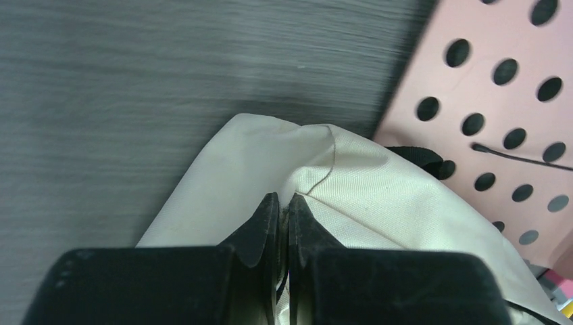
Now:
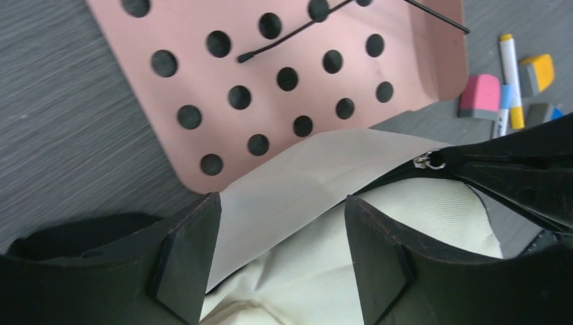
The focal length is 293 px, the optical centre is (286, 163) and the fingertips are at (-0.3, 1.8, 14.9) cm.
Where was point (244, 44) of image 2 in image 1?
[486, 138]
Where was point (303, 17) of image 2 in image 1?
[537, 154]
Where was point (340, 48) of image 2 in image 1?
[537, 189]
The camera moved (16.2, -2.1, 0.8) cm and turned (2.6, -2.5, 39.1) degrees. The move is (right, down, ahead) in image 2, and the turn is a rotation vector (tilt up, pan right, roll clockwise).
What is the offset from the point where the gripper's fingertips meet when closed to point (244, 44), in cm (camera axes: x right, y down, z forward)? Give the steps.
Match in image 1: (486, 138)
Lens distortion: small
With the camera's turn undone = (486, 138) rotated by (-2.6, 2.5, -39.1) degrees = (444, 23)
Parallax in x = 444 - 244 = 200 px
Pixels from centre = 444 - 286 = 158 px
Depth = (focal length * move right - pixels from centre * move ahead) / parallax = (293 * 16.2 - 158 * 0.8) / 200 = (4746.6 - 126.4) / 200 = 4620.2 / 200 = 23.1 cm
Right of the camera = (x - centre x) * depth / focal length = (244 - 286) * 23.1 / 293 = -3.3 cm
Down from the camera = (y - centre y) * depth / focal length = (44 - 163) * 23.1 / 293 = -9.4 cm
Offset = (right, down, depth) - fingertips = (-3.3, -9.4, 23.1) - (-0.3, 1.8, 14.9) = (-3.0, -11.2, 8.2) cm
If I closed now, would that point be between the fingertips? no
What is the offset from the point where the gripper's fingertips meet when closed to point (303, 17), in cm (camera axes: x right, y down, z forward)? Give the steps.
Match in image 1: (537, 154)
Lens distortion: small
With the camera's turn undone = (537, 154) rotated by (-2.6, 2.5, -39.1) degrees = (496, 2)
Parallax in x = 496 - 303 = 193 px
Pixels from centre = 496 - 286 = 210 px
Depth = (focal length * move right - pixels from centre * move ahead) / parallax = (293 * 16.2 - 210 * 0.8) / 193 = (4746.6 - 168) / 193 = 4578.6 / 193 = 23.7 cm
Right of the camera = (x - centre x) * depth / focal length = (303 - 286) * 23.7 / 293 = 1.4 cm
Down from the camera = (y - centre y) * depth / focal length = (17 - 163) * 23.7 / 293 = -11.8 cm
Offset = (right, down, depth) - fingertips = (1.4, -11.8, 23.7) - (-0.3, 1.8, 14.9) = (1.7, -13.6, 8.8) cm
If I closed now, would that point be between the fingertips? no
